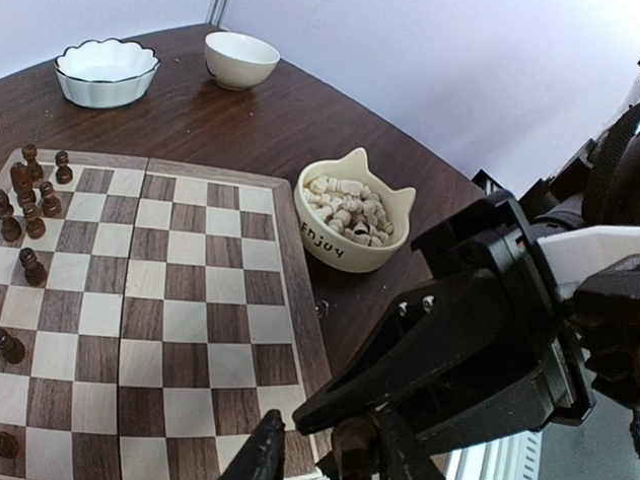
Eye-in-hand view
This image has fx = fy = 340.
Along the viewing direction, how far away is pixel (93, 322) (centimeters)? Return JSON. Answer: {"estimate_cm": 18.2}
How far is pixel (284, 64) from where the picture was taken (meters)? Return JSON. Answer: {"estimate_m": 0.618}
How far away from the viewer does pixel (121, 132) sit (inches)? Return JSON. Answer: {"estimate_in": 13.0}
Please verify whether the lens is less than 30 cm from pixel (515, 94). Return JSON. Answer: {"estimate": false}
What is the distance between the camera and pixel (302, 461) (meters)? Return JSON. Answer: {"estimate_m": 0.182}
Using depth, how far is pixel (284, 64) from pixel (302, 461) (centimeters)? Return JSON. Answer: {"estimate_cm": 65.6}
